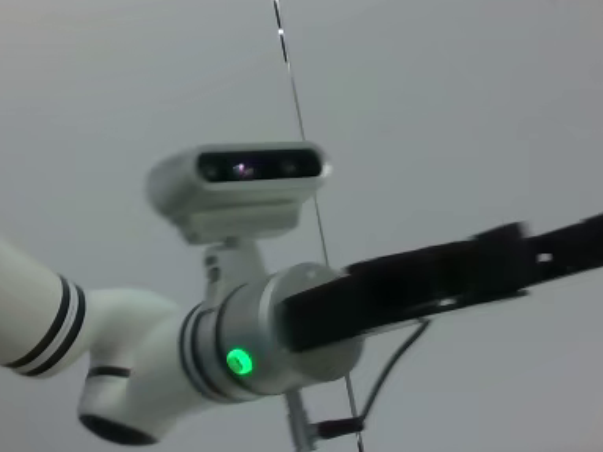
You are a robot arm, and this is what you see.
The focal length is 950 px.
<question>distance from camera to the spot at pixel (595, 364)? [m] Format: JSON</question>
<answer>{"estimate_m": 0.852}</answer>
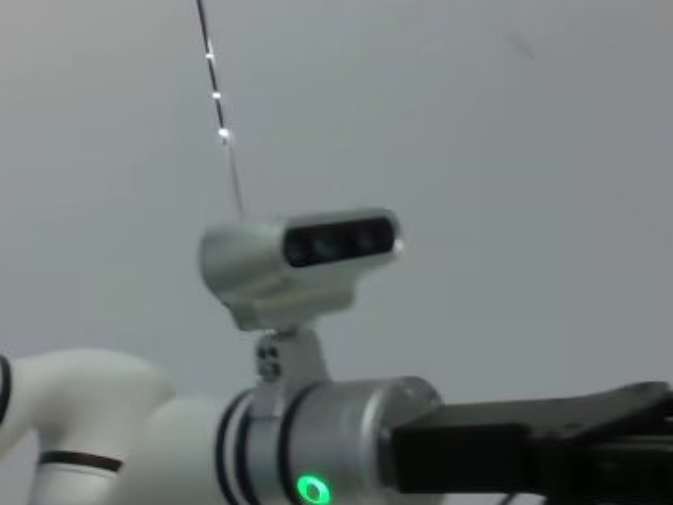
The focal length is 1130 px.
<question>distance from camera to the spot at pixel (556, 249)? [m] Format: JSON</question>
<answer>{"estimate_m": 0.865}</answer>
